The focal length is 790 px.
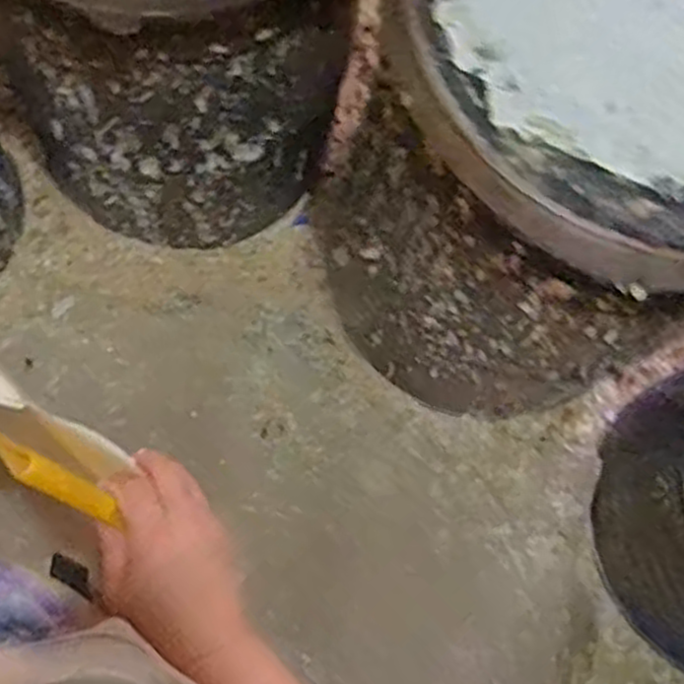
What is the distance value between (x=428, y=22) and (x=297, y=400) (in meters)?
0.772

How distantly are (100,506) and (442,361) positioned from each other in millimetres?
819

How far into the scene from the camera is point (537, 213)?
0.770 meters

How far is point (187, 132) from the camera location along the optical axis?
1059mm

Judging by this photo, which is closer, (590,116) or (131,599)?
(131,599)

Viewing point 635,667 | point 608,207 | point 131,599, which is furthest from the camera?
point 635,667

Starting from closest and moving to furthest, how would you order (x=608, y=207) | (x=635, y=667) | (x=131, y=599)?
(x=131, y=599)
(x=608, y=207)
(x=635, y=667)

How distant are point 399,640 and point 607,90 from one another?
1.009m

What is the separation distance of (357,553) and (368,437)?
0.715ft

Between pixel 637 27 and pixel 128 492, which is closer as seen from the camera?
pixel 128 492

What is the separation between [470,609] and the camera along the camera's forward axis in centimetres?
140.5

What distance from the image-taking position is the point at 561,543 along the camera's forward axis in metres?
1.396

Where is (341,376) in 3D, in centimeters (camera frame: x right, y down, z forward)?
(-1.0, 6.4, 140.6)

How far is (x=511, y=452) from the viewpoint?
4.691 feet

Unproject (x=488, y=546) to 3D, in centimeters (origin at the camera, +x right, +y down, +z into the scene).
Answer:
(24.8, 36.6, 142.7)

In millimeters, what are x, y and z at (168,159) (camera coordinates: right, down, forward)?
(-257, -261, 1123)

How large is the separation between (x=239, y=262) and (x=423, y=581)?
0.668 m

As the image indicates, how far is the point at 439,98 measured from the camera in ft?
2.481

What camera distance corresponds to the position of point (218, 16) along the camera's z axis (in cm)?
84.3

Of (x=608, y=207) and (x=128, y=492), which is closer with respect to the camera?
(x=128, y=492)

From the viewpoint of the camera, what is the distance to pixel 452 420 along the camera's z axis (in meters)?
1.442

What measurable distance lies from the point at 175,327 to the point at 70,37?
61.9 centimetres

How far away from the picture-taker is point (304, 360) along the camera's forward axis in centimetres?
141.7
